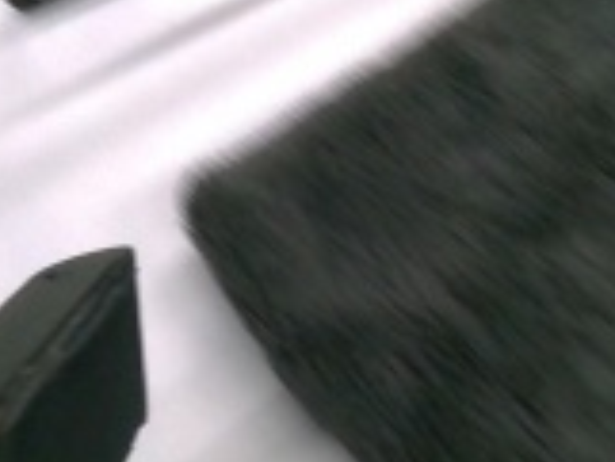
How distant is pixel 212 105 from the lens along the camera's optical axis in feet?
0.618

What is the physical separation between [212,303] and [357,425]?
41 mm

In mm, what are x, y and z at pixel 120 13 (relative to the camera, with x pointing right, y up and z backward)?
(-44, 51, -199)

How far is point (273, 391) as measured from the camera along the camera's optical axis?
0.514 feet

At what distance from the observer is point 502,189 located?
0.516 feet

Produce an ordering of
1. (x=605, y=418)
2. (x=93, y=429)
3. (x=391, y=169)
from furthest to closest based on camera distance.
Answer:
1. (x=391, y=169)
2. (x=605, y=418)
3. (x=93, y=429)

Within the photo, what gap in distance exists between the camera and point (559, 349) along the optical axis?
0.143 m

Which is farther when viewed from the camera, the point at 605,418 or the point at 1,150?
the point at 1,150

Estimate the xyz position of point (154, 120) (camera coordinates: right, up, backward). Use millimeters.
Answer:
(-33, 24, -185)

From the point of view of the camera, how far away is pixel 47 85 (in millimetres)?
187

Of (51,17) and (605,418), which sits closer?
(605,418)

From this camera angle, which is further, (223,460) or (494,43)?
(494,43)

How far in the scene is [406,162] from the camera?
16.0cm

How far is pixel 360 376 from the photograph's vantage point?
0.143 metres

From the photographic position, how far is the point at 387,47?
7.97 inches

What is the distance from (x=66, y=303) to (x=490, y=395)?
0.082 metres

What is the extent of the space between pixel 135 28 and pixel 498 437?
12.4 centimetres

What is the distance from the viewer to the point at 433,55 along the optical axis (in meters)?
0.173

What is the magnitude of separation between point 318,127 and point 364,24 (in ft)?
0.179

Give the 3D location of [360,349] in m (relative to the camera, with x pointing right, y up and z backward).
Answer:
(0.009, -0.021, -0.144)

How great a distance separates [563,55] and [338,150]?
0.053 metres

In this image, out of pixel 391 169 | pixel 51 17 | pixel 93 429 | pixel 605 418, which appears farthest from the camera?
pixel 51 17
